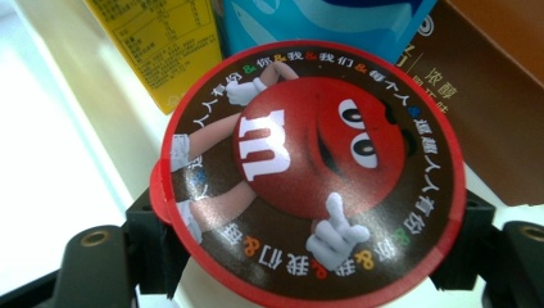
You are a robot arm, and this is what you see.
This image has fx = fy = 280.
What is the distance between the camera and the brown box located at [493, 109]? Around 11.9 cm.
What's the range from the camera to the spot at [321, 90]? That's 7.7 cm.
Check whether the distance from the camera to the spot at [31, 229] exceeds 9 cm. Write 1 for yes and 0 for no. 1
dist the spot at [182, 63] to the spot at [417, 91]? 10.1 cm or so.
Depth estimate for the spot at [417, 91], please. Looks like 7.8 cm.
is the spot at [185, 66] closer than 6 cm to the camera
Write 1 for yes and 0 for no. 0
